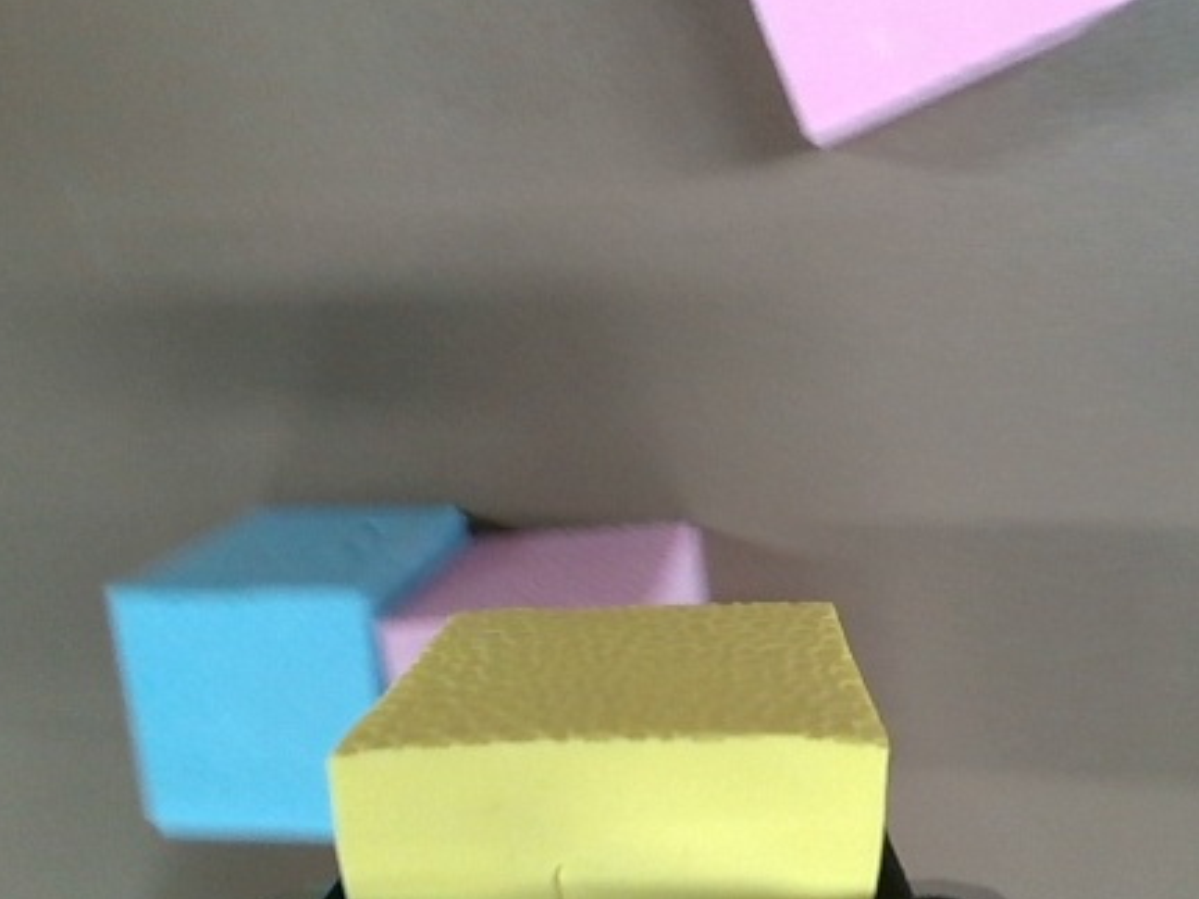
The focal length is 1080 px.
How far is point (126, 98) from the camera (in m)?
0.270
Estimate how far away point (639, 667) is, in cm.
14.0
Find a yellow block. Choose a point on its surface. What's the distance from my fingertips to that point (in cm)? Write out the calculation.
Where the fingertips would meet: at (635, 822), depth ≈ 16.4 cm
Yellow block: at (609, 817), depth ≈ 11.4 cm
Forward = object depth − fingertip depth = 11.4 − 16.4 = -5.0 cm
Right of the fingertips ≈ 0.0 cm
Down from the fingertips ≈ -1.9 cm
Distance = √(forward² + right² + down²) = √((-5.0)² + 0.0² + (-1.9)²) = 5.3 cm
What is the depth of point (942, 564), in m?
0.265
